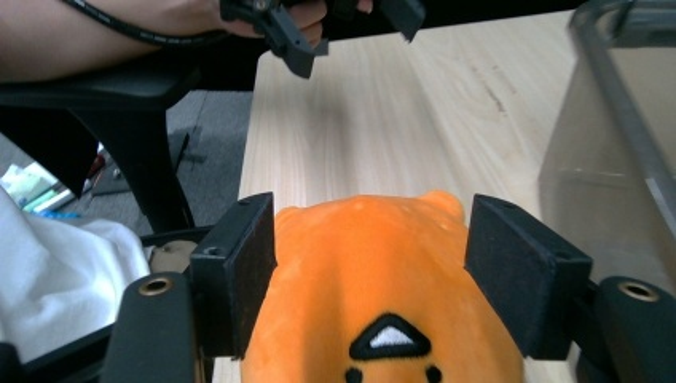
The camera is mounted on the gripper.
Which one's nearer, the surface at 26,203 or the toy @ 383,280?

The toy @ 383,280

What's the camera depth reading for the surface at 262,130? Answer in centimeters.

36.7 cm

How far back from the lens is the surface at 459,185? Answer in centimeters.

28.9 cm

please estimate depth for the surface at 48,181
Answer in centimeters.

127.3 cm

